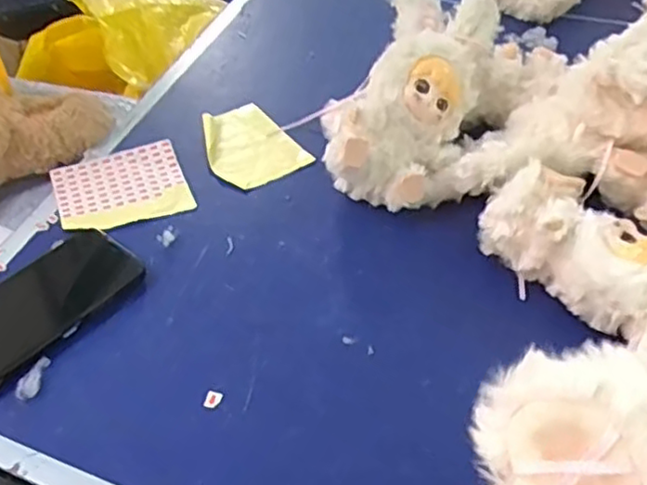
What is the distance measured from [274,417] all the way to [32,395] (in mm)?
172

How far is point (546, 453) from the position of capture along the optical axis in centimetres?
22.3

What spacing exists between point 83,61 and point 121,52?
38.5cm

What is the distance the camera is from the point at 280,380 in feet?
1.594

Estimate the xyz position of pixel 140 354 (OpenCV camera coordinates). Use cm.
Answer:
(-13.7, 8.4, 49.5)

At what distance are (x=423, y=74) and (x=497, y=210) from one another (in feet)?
0.446

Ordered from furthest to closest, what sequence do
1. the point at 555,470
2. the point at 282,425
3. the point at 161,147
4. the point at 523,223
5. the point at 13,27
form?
the point at 13,27 → the point at 161,147 → the point at 523,223 → the point at 282,425 → the point at 555,470

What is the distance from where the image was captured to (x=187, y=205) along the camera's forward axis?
615 millimetres

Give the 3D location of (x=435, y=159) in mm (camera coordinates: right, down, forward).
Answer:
(96, -72, 613)

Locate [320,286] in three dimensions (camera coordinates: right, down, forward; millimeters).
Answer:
(-3, 35, 551)

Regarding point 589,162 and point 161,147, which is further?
point 161,147

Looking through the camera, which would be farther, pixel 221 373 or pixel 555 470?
pixel 221 373

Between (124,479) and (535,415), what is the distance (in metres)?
0.293

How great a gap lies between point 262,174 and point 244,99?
13.5 cm

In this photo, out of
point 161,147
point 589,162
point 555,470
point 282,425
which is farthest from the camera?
point 161,147

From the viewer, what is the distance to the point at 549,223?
0.500 m

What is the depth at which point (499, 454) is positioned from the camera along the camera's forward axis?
23.1cm

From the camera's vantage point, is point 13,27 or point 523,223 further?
point 13,27

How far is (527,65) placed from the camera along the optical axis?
64.6 centimetres

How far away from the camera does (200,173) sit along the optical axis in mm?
645

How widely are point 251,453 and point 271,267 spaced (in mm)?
170

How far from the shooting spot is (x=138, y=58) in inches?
34.98

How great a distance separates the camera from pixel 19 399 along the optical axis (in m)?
0.454
